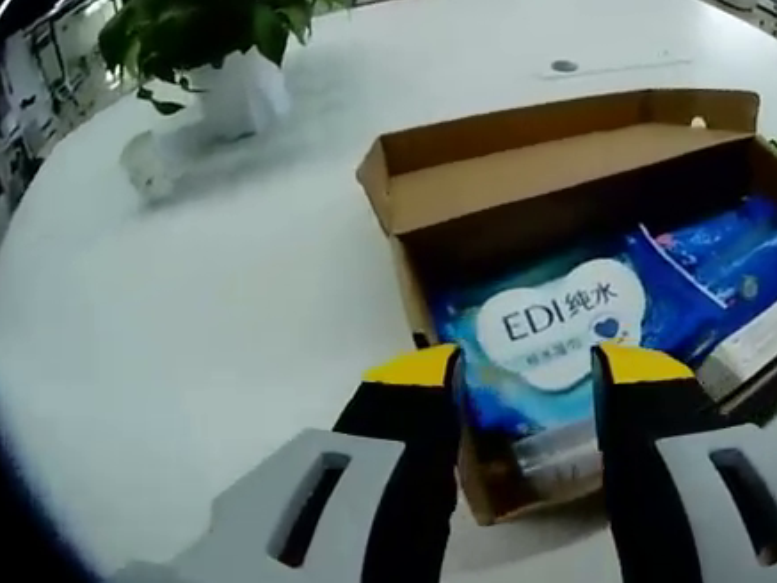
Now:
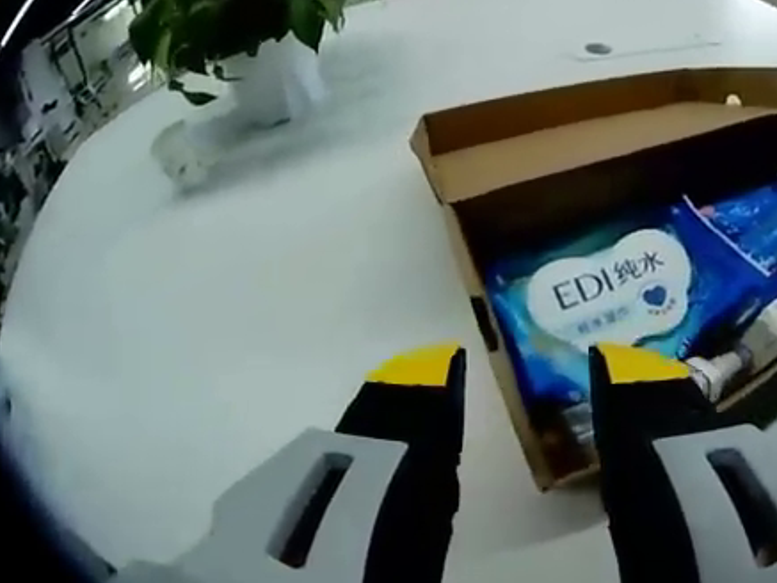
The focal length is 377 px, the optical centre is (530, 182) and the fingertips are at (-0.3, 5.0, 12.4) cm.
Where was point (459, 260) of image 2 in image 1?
[404, 293]
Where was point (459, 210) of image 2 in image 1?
[406, 241]
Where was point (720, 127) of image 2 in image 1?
[685, 153]
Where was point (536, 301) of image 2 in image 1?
[485, 332]
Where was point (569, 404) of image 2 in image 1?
[518, 437]
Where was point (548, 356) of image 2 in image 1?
[496, 389]
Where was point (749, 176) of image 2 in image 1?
[713, 201]
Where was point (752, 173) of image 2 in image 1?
[716, 197]
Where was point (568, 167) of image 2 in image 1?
[523, 196]
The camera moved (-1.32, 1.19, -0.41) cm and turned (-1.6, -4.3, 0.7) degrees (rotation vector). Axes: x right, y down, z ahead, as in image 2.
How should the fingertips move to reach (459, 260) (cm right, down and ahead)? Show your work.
Same point in image 1: (404, 293)
Lens distortion: too large to triangulate
Estimated depth: about 18.1 cm
Right of the camera: about -3.5 cm
Down from the camera: about 3.9 cm
From the fingertips = (right, down, depth) - fingertips = (-3.5, 3.9, 18.1) - (-0.3, 5.0, 12.4) = (-3.2, -1.1, 5.7) cm
Between the fingers? no
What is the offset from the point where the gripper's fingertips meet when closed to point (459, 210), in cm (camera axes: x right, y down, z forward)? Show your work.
Same point in image 1: (406, 241)
Lens distortion: too large to triangulate
Estimated depth: about 20.9 cm
Right of the camera = (x - centre x) * depth / focal length = (459 - 530) * 20.9 / 377 = -3.9 cm
Down from the camera = (y - centre y) * depth / focal length = (210 - 182) * 20.9 / 377 = 1.6 cm
From the fingertips = (right, down, depth) - fingertips = (-3.9, 1.6, 20.9) - (-0.3, 5.0, 12.4) = (-3.6, -3.4, 8.5) cm
Between the fingers? no
